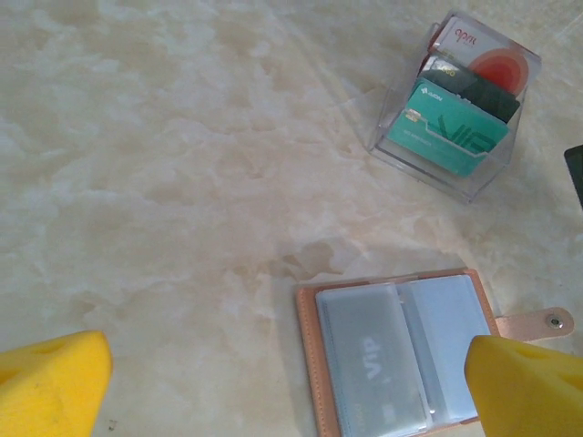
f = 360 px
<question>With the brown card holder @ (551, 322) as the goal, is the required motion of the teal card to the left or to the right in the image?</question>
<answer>Right.</answer>
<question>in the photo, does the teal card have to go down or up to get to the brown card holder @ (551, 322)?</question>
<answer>Down.</answer>
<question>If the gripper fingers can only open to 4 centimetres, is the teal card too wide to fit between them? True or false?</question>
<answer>True.</answer>
